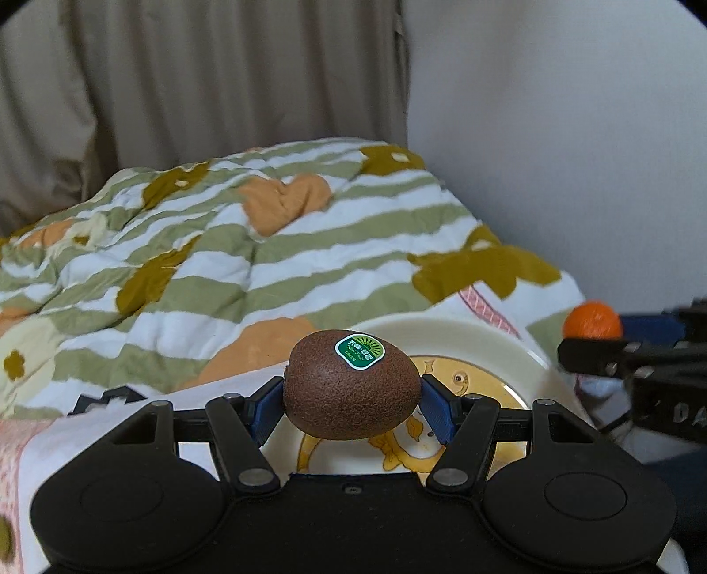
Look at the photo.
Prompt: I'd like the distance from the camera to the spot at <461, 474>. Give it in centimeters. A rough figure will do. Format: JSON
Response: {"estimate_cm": 6}

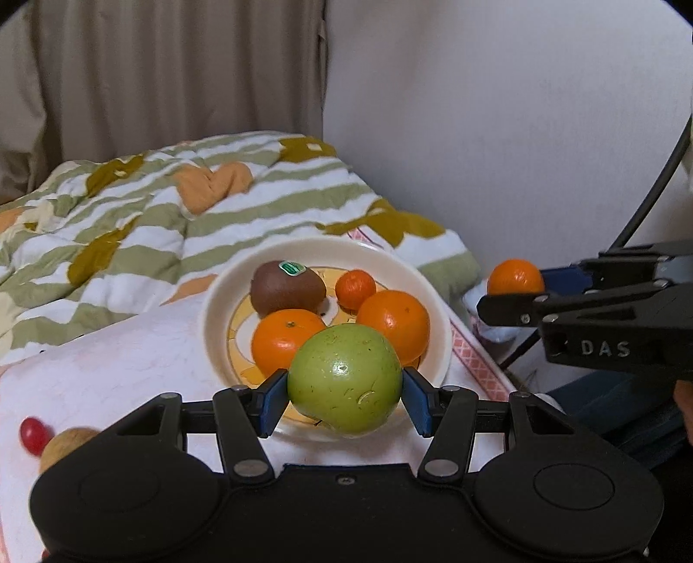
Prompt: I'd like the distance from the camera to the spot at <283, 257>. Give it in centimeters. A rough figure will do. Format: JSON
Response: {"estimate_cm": 30}

